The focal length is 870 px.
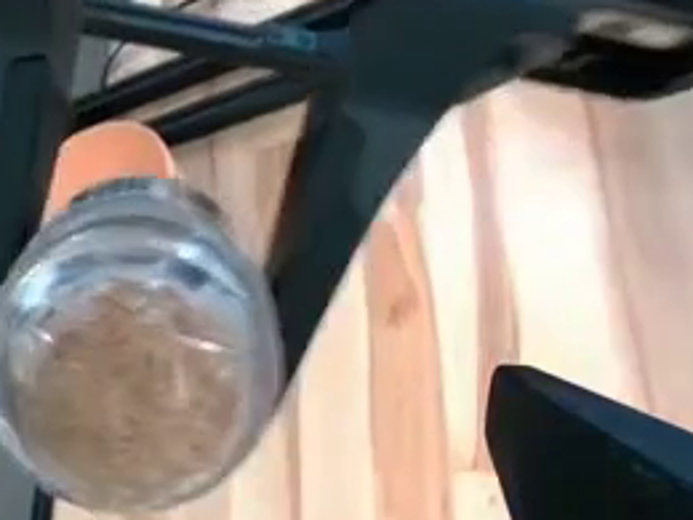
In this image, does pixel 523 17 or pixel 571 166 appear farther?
pixel 571 166

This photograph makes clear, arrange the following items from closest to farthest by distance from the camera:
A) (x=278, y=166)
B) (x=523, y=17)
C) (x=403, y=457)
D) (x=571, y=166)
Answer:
(x=523, y=17) < (x=403, y=457) < (x=571, y=166) < (x=278, y=166)

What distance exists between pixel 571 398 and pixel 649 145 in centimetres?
44.3

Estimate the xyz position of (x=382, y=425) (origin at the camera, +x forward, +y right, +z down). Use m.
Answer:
(0.501, 0.018, 0.093)

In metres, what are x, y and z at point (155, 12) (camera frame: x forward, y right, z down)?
(0.563, -0.126, -0.164)

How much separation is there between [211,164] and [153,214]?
21.52 inches

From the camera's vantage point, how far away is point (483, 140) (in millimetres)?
560

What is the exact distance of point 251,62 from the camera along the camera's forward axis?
592mm

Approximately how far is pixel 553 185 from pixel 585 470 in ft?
1.470

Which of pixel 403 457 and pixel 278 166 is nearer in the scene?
pixel 403 457

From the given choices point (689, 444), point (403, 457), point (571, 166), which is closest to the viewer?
point (689, 444)

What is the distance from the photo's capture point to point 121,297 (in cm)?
9.7

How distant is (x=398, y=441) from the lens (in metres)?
0.493

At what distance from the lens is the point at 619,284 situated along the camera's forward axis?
485 mm

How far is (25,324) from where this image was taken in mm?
98

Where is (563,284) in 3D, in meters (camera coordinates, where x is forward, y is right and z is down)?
(0.497, 0.113, 0.013)

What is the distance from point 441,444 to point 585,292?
0.110 meters

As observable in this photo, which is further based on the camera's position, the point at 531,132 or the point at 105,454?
the point at 531,132

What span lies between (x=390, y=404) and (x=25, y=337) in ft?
1.368

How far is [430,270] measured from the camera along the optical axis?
1.752 ft

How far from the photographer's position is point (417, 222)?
21.79 inches

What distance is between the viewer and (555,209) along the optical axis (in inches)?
20.46

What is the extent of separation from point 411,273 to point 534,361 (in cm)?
9.3
